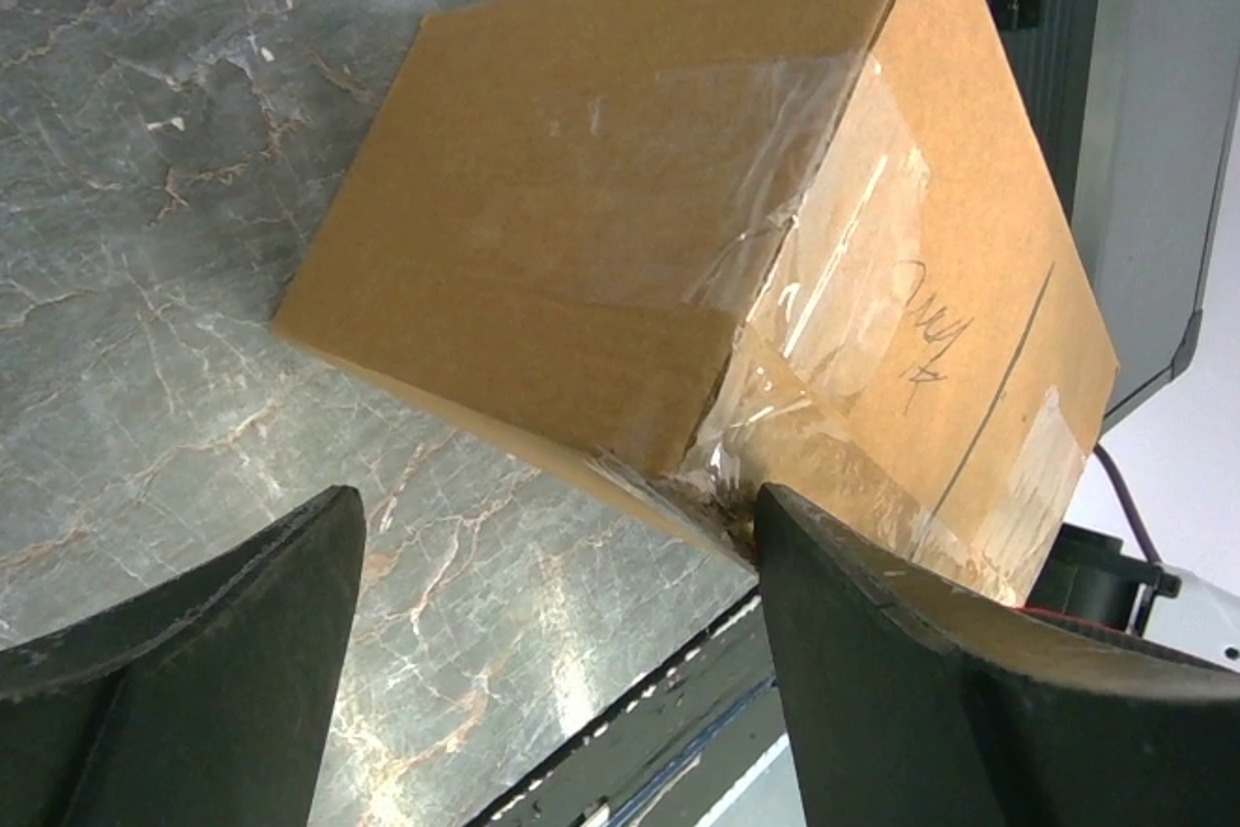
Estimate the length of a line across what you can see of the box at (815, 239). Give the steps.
Actual span ≈ 24.5 cm
Opposite edges: (417, 40), (1109, 386)
Span in the image = √((1109 - 417)² + (386 - 40)²) = 774 px
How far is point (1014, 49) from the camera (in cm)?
40.1
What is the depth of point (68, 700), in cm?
6.1
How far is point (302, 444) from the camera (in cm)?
25.2
